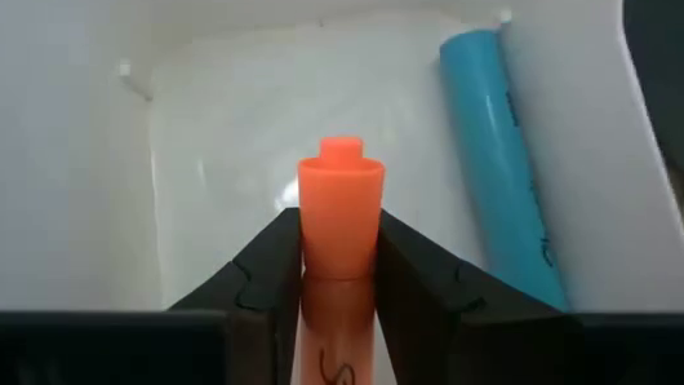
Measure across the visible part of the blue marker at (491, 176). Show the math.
Actual size ≈ 2.2 cm
Opposite edges: (465, 183), (532, 167)
Apparent size = sqrt((532 - 465)^2 + (183 - 167)^2) = 69 px
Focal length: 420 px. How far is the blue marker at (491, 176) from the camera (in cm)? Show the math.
Depth = focal length * actual size / apparent size = 420 * 2.2 / 69 = 13.4 cm
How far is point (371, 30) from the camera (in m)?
0.16
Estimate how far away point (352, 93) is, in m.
0.15
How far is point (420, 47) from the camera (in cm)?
15.7
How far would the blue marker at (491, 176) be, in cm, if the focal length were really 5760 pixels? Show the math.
Depth = focal length * actual size / apparent size = 5760 * 2.2 / 69 = 183.7 cm
